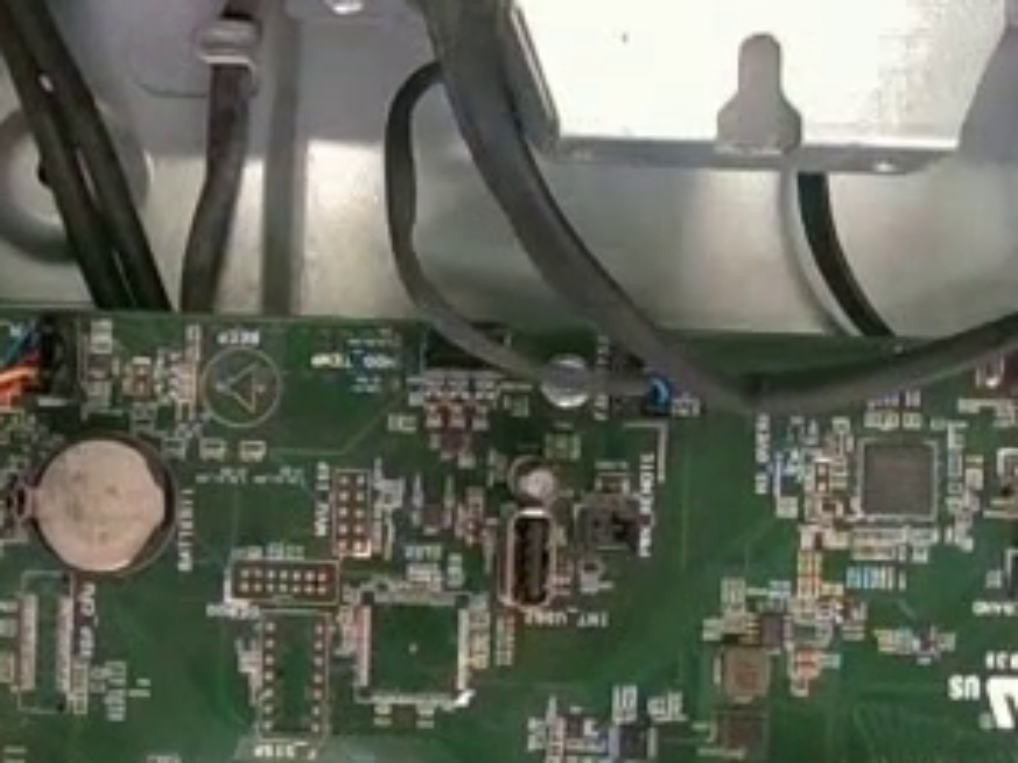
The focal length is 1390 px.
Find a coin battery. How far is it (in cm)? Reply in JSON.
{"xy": [99, 498], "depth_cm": 21.0}
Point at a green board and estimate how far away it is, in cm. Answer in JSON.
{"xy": [309, 404], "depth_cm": 21.6}
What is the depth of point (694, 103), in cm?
13.5
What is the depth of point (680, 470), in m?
0.215
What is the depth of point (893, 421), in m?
0.215
